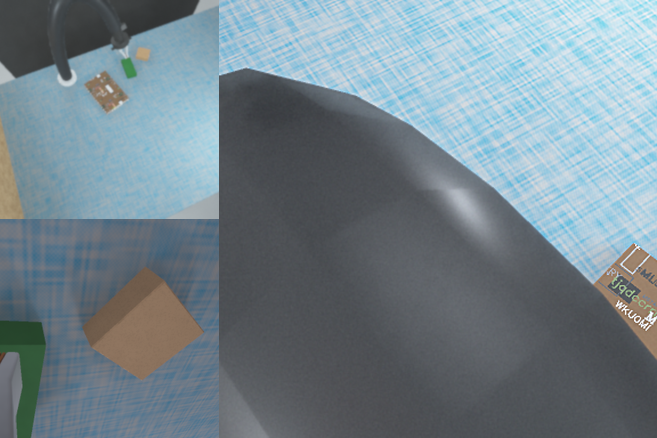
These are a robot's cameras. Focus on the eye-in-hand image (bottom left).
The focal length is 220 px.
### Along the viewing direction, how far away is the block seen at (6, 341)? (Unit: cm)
11.7 cm

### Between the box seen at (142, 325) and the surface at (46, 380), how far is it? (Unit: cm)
9.3 cm

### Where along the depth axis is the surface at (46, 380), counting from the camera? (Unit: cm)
17.8 cm

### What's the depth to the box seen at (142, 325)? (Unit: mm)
145 mm

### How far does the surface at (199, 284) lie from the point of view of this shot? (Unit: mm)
175 mm

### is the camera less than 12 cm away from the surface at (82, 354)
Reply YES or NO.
NO

